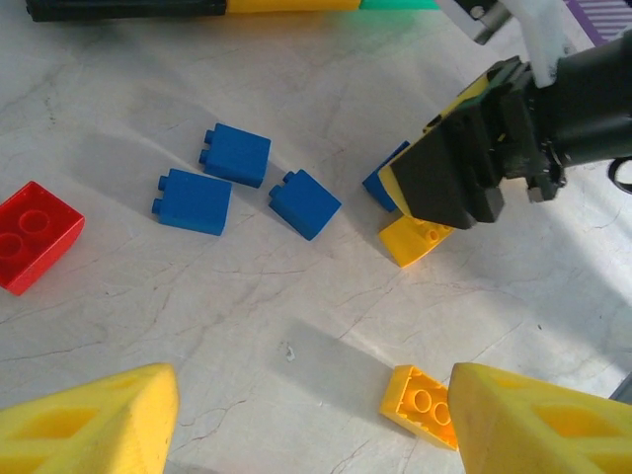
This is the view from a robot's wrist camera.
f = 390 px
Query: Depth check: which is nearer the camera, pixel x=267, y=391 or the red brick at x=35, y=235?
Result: the red brick at x=35, y=235
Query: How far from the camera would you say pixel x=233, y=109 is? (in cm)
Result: approximately 28.3 cm
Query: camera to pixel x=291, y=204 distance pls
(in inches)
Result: approximately 10.1 in
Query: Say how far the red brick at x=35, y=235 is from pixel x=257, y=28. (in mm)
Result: approximately 234 mm
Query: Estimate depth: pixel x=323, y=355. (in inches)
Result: approximately 9.7 in
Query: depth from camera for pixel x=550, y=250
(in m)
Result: approximately 0.358 m
